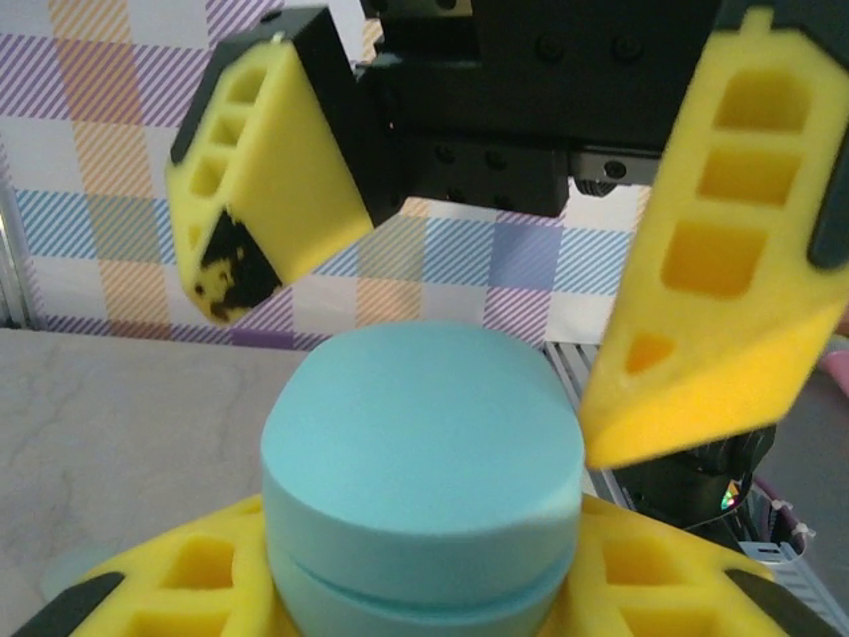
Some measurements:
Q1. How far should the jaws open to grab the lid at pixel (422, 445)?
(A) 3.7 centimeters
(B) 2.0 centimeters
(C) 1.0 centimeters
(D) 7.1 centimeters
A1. A

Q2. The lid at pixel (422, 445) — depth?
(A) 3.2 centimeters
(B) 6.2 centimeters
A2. B

